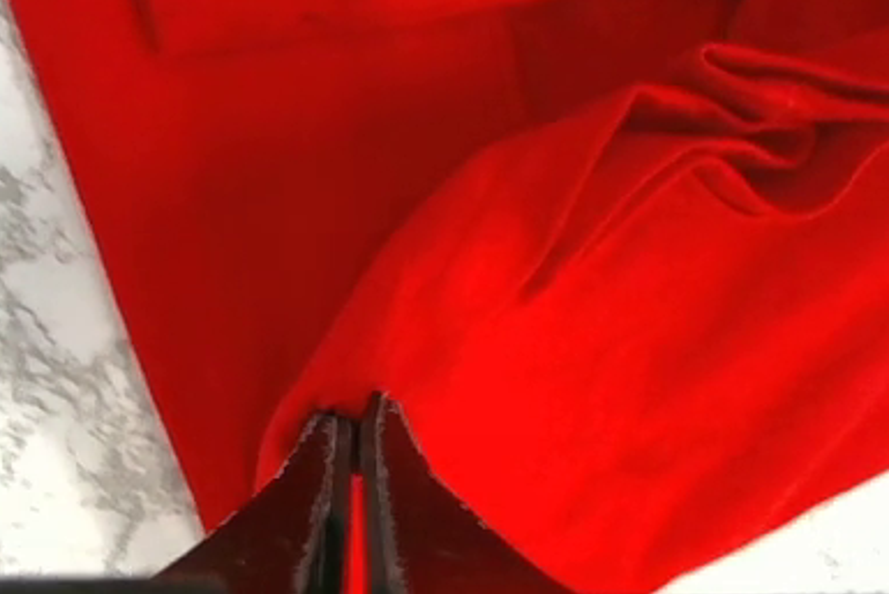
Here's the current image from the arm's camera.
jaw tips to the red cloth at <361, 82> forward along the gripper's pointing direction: 79 millimeters
